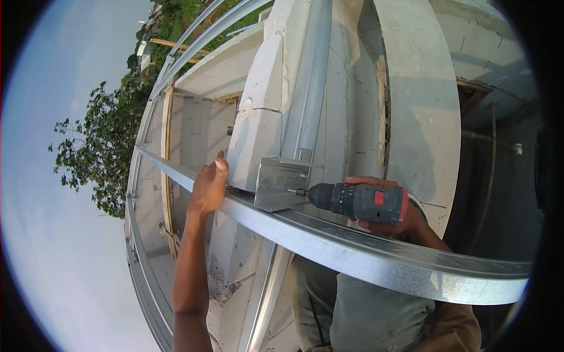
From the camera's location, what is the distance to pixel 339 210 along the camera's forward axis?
243 mm

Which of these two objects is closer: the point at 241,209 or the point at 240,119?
the point at 241,209

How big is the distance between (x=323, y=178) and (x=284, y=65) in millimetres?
334

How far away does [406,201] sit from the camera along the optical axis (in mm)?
187

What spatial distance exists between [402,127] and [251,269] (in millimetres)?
566

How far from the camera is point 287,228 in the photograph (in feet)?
0.694

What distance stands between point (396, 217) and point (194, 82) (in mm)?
2479

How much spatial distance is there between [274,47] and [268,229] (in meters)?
0.362

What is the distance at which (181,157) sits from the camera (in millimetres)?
2778

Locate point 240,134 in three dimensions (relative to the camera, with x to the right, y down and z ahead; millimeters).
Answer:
(-64, -71, 340)

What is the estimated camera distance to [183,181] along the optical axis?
449 millimetres

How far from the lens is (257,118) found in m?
0.316

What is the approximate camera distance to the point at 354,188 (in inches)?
9.29

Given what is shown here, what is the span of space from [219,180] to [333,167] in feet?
1.364

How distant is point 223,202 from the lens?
1.000ft

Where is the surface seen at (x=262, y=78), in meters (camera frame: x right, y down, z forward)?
(-0.023, -0.188, 0.332)

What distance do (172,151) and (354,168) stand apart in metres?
2.803

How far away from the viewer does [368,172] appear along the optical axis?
3.269 feet

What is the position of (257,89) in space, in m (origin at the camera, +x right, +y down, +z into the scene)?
(-0.034, -0.163, 0.334)

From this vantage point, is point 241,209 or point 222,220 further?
point 222,220
